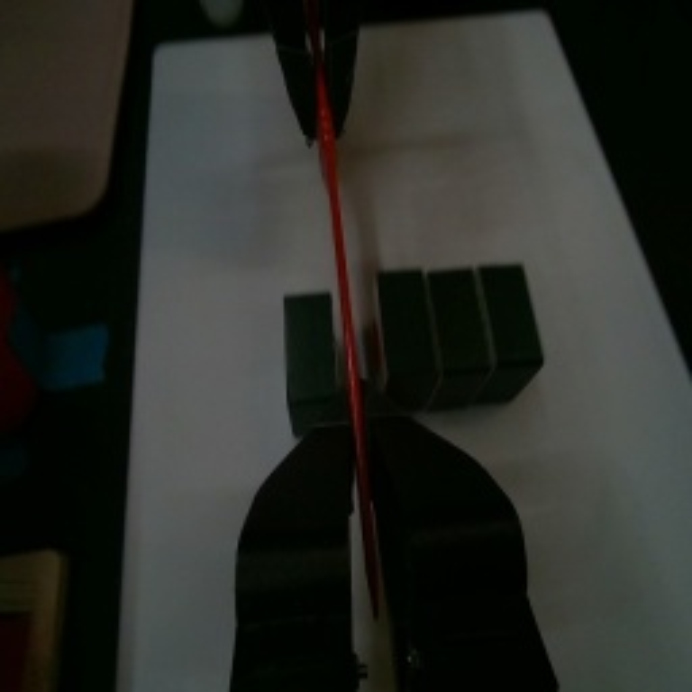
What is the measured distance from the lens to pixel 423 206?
22.4 cm

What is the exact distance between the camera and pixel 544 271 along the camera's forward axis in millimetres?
217

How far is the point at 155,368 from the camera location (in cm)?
19.6

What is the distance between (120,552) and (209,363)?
7.0 centimetres

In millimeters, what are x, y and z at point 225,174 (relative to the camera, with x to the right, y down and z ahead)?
(-64, -70, 225)

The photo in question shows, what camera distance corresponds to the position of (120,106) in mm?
233

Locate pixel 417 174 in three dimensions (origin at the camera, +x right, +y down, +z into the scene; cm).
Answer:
(3.9, -7.1, 22.9)

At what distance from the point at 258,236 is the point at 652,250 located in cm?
20.9

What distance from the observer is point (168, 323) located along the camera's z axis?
0.202m

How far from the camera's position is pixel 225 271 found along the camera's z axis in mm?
210

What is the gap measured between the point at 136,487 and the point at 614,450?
214 millimetres

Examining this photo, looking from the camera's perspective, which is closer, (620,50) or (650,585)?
(650,585)

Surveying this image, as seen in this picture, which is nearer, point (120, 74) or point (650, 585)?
point (650, 585)

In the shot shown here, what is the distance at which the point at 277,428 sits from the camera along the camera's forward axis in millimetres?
190

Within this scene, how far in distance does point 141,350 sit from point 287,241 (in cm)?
8.0

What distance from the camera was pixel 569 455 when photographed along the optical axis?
191 millimetres

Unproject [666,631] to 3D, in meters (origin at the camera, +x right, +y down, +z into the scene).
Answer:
(0.131, 0.087, 0.172)

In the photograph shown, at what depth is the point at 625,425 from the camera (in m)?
0.196

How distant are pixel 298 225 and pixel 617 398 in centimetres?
16.8

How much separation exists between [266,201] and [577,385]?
169 mm
